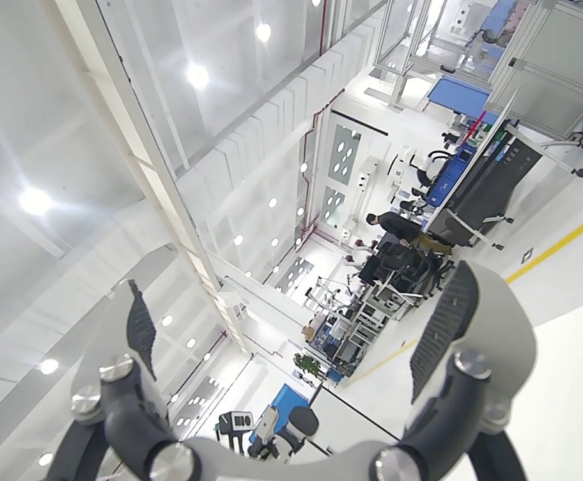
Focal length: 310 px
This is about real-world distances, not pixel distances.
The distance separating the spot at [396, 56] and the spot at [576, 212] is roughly 240.3 cm.
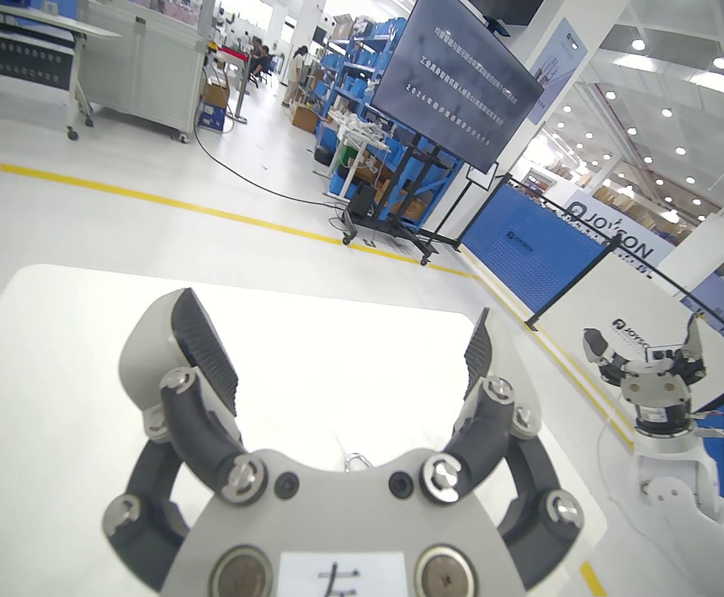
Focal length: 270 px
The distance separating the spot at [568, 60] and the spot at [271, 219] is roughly 331.0 cm.
